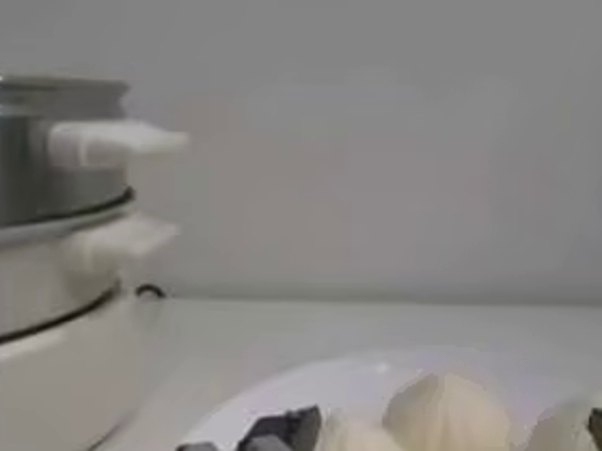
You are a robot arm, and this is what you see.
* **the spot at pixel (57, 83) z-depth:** 0.39 meters.
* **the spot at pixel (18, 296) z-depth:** 0.39 meters.
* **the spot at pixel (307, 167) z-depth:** 0.70 meters.
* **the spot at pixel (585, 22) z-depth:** 0.63 meters.
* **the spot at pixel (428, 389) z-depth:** 0.36 meters.
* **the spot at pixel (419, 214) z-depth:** 0.69 meters.
